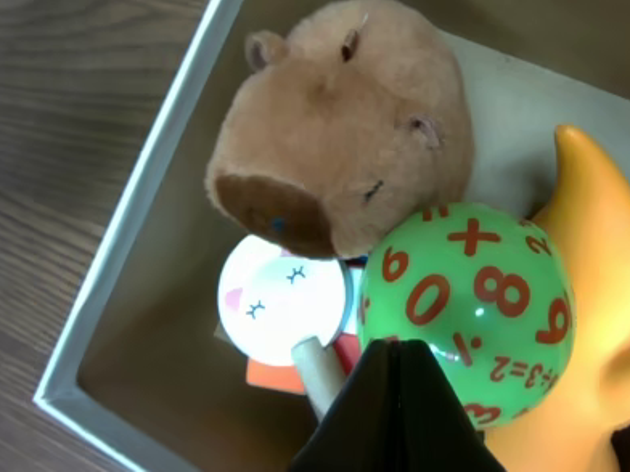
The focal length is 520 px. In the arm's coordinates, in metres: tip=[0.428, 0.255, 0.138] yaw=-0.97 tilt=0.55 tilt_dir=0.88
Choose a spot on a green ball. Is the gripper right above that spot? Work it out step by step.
Green ball: pixel (466, 289)
Going straight down, the gripper lands at: (412, 334)
Offset right in the image ≈ 0.014 m
Offset up in the image ≈ 0.011 m
Image right, in the arm's axes = (cos(yaw), sin(yaw)) = (cos(-0.97), sin(-0.97)) = (0.565, -0.825)
Image up, in the arm's axes = (-sin(yaw), cos(yaw)) = (0.825, 0.565)
Move = offset right · image right + offset up · image up = 0.014 · (0.565, -0.825) + 0.011 · (0.825, 0.565) = (0.017, -0.005) m
New position = tip + move = (0.428, 0.255) + (0.017, -0.005) = (0.445, 0.250) m
Distance to move = √(0.017² + (-0.005)²) = 0.018 m
Lined up (within 0.02 m)? 0.018 < 0.02, so yes
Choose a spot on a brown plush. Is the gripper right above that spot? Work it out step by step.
Brown plush: pixel (341, 153)
Going straight down, the gripper lands at: (412, 334)
Offset right in the image ≈ -0.020 m
Offset up in the image ≈ 0.047 m
Image right, in the arm's axes = (cos(yaw), sin(yaw)) = (cos(-0.97), sin(-0.97)) = (0.565, -0.825)
Image up, in the arm's axes = (-sin(yaw), cos(yaw)) = (0.825, 0.565)
Move = offset right · image right + offset up · image up = -0.020 · (0.565, -0.825) + 0.047 · (0.825, 0.565) = (0.027, 0.043) m
New position = tip + move = (0.428, 0.255) + (0.027, 0.043) = (0.455, 0.298) m
Distance to move = √(0.027² + 0.043²) = 0.051 m
Lined up (within 0.02 m)? 0.051 ≥ 0.02, so no
